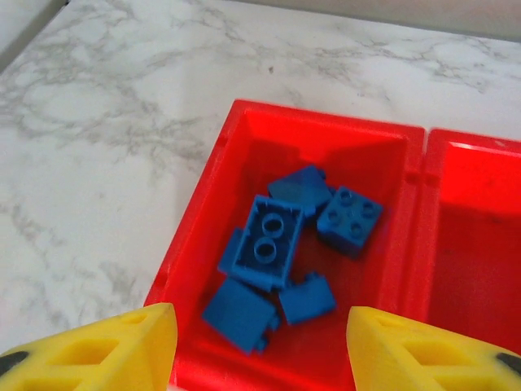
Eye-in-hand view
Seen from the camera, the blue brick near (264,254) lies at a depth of 19 cm.
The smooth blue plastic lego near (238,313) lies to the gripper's left.
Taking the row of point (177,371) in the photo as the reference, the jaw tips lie above it.
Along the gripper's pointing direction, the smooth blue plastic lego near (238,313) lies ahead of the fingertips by 8 cm.
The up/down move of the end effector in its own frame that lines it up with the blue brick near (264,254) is 4 cm down.
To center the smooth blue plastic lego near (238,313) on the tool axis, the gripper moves 2 cm left and 8 cm down.
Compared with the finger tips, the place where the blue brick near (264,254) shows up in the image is higher.
